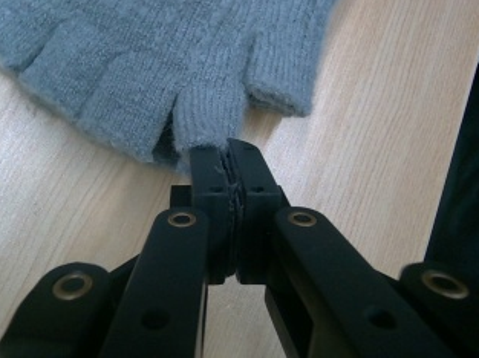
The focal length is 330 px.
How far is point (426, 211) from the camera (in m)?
0.146
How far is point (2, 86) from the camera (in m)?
0.123
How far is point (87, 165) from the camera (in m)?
0.124
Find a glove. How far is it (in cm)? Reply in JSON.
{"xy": [130, 57], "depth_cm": 10.9}
